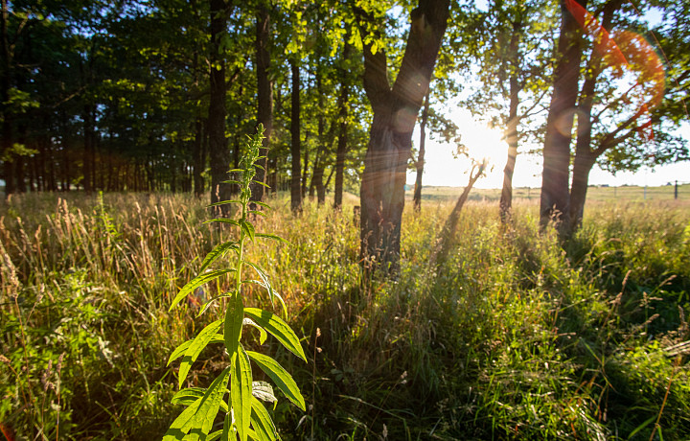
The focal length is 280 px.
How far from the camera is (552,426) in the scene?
6.15 ft

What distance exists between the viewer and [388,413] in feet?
6.79

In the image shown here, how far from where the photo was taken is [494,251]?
4.40 metres

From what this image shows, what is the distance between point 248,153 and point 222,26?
27.1 ft

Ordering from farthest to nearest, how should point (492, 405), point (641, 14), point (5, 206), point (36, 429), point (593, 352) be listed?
point (5, 206) → point (641, 14) → point (593, 352) → point (492, 405) → point (36, 429)

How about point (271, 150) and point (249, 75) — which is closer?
point (249, 75)

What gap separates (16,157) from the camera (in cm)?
1181

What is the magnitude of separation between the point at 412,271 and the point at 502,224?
4.72 meters

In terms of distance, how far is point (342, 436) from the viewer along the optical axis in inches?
72.9

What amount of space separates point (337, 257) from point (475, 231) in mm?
3122

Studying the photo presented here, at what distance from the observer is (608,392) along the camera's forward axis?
7.48 ft

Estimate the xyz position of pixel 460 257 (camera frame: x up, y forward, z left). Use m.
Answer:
(-0.60, 4.54, -1.88)

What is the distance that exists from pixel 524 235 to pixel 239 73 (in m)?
9.40

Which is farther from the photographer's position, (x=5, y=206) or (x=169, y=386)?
(x=5, y=206)

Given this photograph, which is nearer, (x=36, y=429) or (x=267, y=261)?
(x=36, y=429)

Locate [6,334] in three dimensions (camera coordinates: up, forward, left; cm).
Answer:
(-94, 230, 279)

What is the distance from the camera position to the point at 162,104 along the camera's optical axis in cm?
963

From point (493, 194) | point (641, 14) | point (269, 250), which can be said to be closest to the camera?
point (269, 250)

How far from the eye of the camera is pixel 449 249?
5.20 m

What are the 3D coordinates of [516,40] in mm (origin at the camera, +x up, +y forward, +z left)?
(5781, 8961, -5504)

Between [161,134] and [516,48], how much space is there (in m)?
22.7

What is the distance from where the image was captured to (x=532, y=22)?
30.6 feet

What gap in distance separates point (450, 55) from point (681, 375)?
19.2ft
